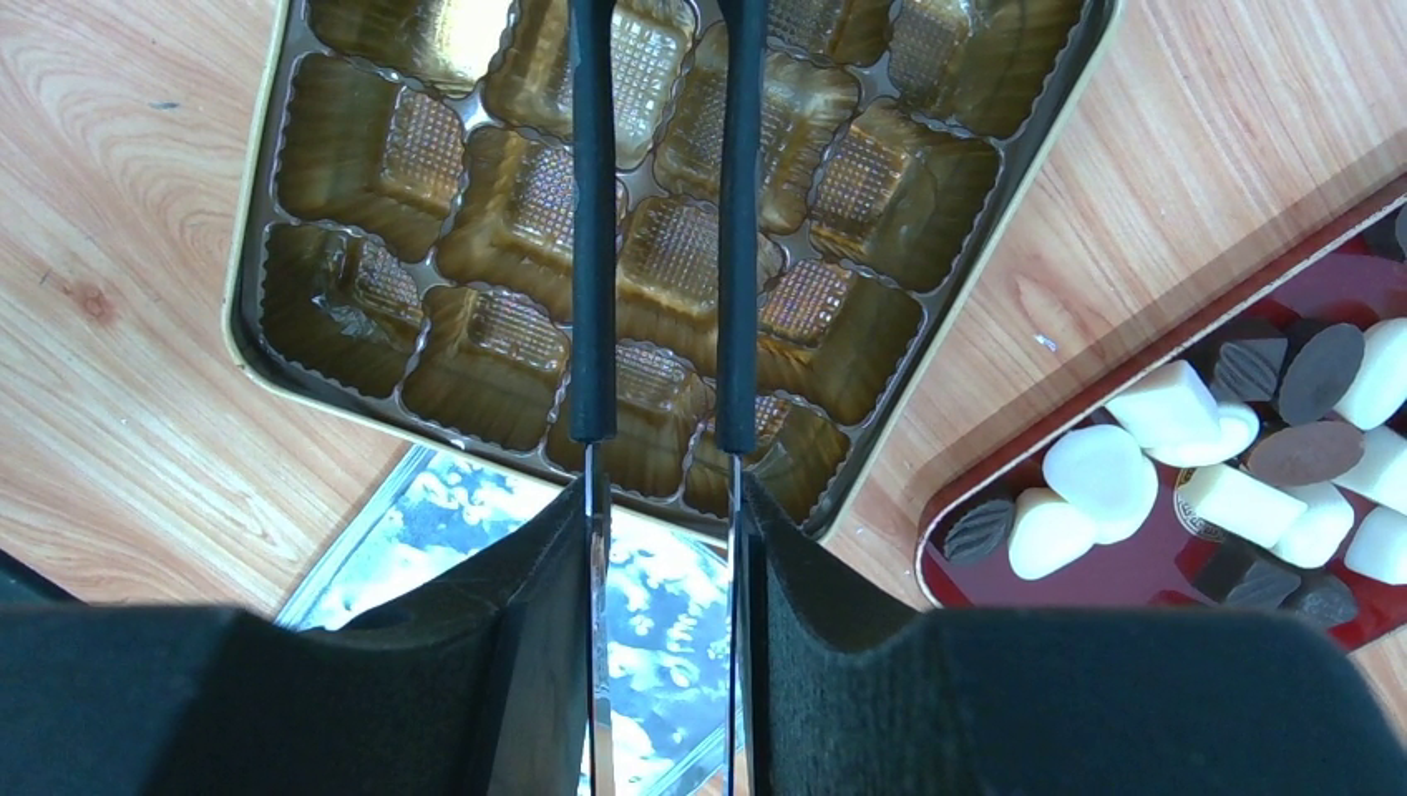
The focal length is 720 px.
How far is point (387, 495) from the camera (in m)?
0.269
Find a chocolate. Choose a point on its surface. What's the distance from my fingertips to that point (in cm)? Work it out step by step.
Where the fingertips would meet: at (668, 488), depth ≈ 14.9 cm
Chocolate: at (1326, 344), depth ≈ 23.4 cm
Forward = object depth - fingertip depth = 23.4 - 14.9 = 8.5 cm
Right of the fingertips ≈ 21.5 cm
Down from the fingertips ≈ -3.6 cm
Straight-line distance = √(forward² + right² + down²) = √(8.5² + 21.5² + (-3.6)²) = 23.4 cm
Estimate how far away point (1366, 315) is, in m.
0.240
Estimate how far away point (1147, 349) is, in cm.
25.0
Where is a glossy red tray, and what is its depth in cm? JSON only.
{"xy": [1346, 286], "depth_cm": 23.5}
